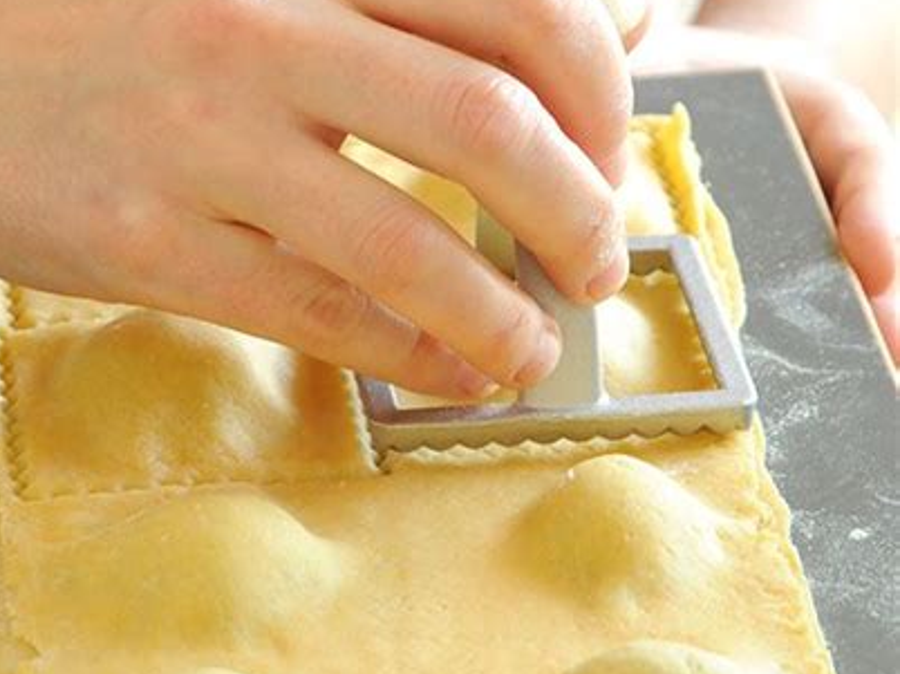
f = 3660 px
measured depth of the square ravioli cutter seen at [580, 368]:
631 millimetres.
